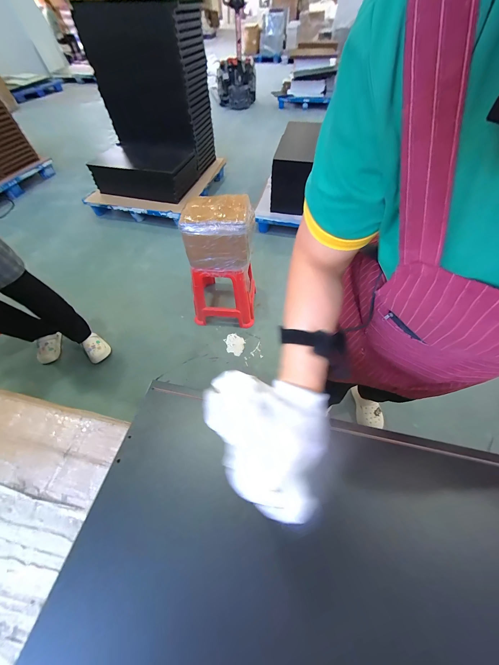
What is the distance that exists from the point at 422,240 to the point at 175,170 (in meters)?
2.443

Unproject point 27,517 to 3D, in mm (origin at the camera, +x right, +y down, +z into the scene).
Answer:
(-286, 239, 294)

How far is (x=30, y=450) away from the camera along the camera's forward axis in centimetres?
33.8

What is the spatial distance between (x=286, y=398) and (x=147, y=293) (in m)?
1.804

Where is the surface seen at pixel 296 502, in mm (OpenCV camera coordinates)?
(56, 203, 272)

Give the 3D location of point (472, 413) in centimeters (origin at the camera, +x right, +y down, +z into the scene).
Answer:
(113.3, 41.1, 116.1)

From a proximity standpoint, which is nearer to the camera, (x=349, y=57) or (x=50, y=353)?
(x=349, y=57)

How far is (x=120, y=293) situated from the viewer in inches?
68.76

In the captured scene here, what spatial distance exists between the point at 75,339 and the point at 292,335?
4.867ft

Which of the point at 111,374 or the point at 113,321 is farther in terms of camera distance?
the point at 113,321

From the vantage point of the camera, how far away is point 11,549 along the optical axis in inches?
10.93

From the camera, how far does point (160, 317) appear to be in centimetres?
152.7

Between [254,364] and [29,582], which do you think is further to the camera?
[254,364]

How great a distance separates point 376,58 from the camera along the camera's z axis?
14.1 centimetres

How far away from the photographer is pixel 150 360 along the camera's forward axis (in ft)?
4.117

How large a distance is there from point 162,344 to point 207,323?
1.019 feet

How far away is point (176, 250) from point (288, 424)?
6.596 feet

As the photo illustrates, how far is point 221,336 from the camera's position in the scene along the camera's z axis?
141.6 cm

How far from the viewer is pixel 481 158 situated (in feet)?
0.480

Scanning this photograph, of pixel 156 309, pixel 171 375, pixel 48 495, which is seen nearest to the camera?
pixel 48 495

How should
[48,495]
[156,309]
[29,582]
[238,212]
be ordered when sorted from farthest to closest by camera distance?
[156,309]
[238,212]
[48,495]
[29,582]

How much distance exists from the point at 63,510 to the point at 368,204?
19.86 inches

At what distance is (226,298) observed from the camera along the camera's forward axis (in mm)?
1692
